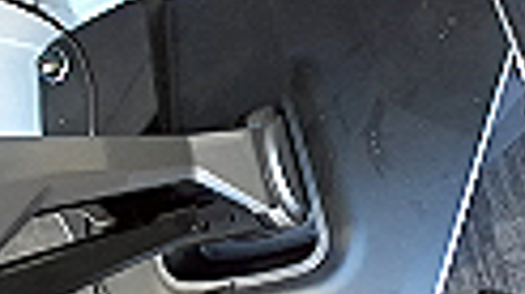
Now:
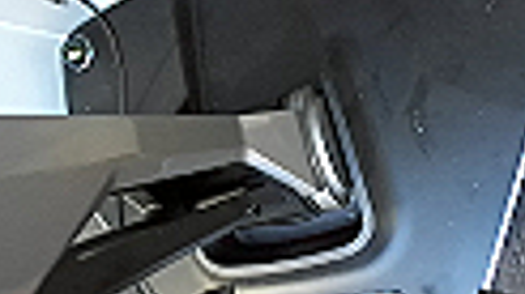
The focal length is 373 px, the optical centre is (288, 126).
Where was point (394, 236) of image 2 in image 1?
[348, 254]
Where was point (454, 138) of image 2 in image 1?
[407, 160]
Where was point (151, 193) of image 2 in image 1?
[105, 208]
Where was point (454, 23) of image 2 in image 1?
[409, 50]
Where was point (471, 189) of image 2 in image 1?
[422, 209]
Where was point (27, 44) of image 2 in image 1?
[5, 55]
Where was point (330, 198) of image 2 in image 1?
[283, 214]
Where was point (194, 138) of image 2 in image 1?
[135, 156]
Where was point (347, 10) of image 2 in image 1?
[311, 34]
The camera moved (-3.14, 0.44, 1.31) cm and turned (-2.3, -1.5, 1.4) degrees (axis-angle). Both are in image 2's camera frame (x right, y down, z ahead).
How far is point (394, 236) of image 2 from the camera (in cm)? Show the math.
Match in image 1: (348, 254)
Lens distortion: small
With the camera's turn undone = (348, 254) rotated by (2.3, 1.5, -1.4) degrees = (360, 236)
Shift in x = 360 - 394 = -34 px
Pixels from centre = 360 - 288 = 72 px
Depth = (focal length * move right - pixels from centre * move ahead) / shift = (373 * (-3.14) - 72 * 1.31) / (-34) = (-1171.22 - 94.32) / (-34) = -1265.54 / (-34) = 37.2 cm
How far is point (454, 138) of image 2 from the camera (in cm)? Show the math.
Match in image 1: (407, 160)
Lens distortion: small
With the camera's turn undone = (407, 160) rotated by (2.3, 1.5, -1.4) degrees = (418, 142)
Shift in x = 418 - 454 = -36 px
Pixels from centre = 418 - 288 = 130 px
Depth = (focal length * move right - pixels from centre * move ahead) / shift = (373 * (-3.14) - 130 * 1.31) / (-36) = (-1171.22 - 170.3) / (-36) = -1341.52 / (-36) = 37.3 cm
